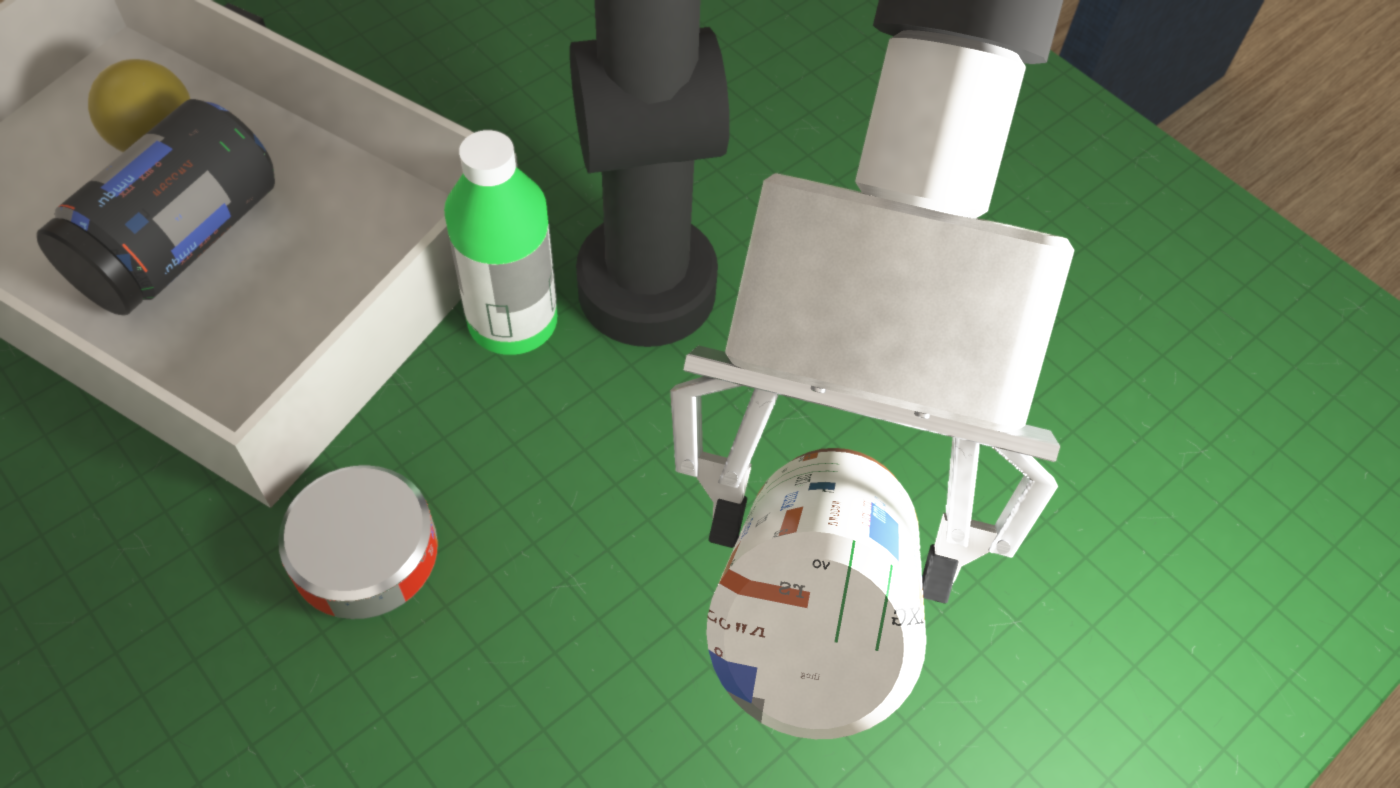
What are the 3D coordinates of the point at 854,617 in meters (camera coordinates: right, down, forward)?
(0.044, 0.064, 0.348)

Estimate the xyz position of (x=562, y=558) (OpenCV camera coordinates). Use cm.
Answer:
(-8.2, 9.8, 72.1)

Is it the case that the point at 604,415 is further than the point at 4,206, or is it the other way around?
the point at 4,206

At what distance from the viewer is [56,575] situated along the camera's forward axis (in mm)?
703

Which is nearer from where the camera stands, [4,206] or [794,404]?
[794,404]

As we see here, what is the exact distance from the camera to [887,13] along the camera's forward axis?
36.8 centimetres

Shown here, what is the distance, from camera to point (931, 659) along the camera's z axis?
0.697 metres

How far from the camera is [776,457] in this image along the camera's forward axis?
763 mm

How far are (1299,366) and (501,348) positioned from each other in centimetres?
53.3

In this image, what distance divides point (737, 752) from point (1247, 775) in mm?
281

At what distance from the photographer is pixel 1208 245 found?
34.28 inches

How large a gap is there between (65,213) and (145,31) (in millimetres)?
249

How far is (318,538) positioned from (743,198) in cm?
38.4

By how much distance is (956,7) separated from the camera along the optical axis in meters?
0.352

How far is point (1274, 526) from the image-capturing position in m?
0.751

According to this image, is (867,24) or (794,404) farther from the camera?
(867,24)

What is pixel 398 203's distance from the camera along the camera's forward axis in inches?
33.77
